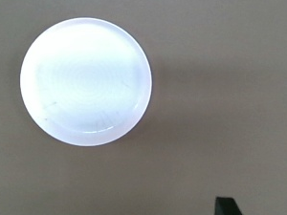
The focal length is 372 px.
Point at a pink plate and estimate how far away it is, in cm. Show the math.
Location: (85, 82)
Edge pixels: (20, 81), (152, 81)
Apparent size = 152 - 20 = 132 px
Physical size ~ 18.7 cm
Distance = focal length * physical size / apparent size = 372 * 18.7 / 132 = 52.7 cm
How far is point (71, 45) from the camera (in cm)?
52.5
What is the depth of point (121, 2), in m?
0.520
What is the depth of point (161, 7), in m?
0.521
